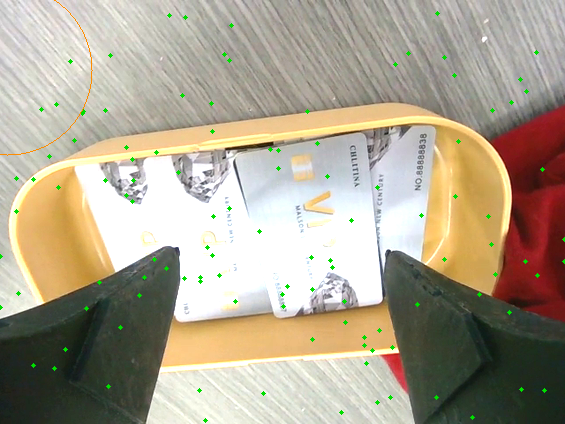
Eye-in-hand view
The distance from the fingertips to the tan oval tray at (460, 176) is 8.2 cm.
